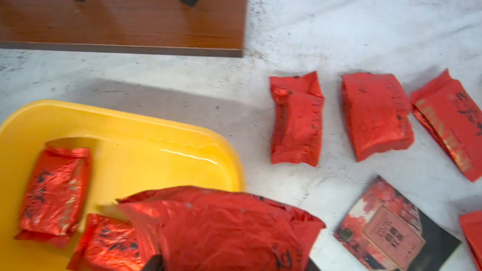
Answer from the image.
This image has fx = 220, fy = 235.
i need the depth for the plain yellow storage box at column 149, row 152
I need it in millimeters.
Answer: 256 millimeters.
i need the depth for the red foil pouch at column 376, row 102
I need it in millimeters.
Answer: 228 millimeters.
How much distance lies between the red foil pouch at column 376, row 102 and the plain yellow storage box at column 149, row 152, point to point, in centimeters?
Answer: 25.4 centimeters.
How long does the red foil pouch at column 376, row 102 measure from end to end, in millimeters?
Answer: 82 millimeters.
